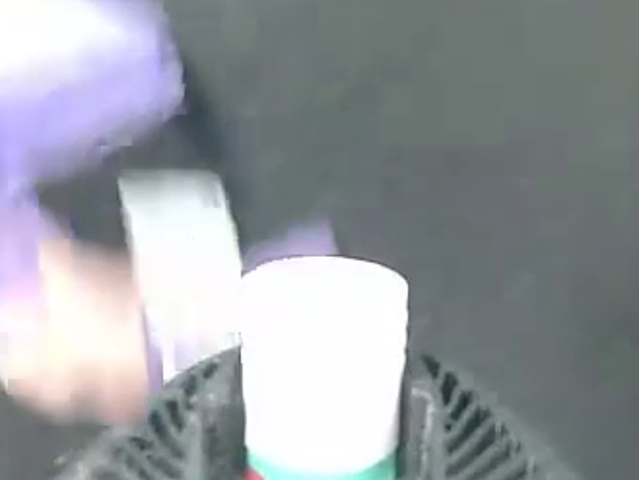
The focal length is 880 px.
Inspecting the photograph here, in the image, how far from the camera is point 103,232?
27.6cm

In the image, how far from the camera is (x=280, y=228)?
0.895 ft

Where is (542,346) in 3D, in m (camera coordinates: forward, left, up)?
(0.261, -0.067, -0.032)

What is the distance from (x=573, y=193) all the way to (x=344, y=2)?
0.314 ft

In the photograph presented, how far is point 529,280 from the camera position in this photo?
10.45 inches

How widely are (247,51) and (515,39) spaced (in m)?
0.086

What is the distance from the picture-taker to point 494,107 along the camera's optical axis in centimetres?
27.7

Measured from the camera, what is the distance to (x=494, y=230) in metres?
0.269

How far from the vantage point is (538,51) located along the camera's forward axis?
0.916ft

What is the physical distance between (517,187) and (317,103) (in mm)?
68

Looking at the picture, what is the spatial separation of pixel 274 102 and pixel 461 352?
0.321ft

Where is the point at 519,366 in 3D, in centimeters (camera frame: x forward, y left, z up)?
(26.0, -6.0, -3.8)

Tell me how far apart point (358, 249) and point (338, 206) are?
0.015m

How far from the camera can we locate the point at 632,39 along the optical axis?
0.910ft

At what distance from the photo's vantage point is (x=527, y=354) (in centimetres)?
26.1

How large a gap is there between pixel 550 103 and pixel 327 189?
0.076 metres

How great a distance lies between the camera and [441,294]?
0.874 ft

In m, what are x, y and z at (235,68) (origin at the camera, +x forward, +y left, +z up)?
(0.284, 0.026, 0.054)
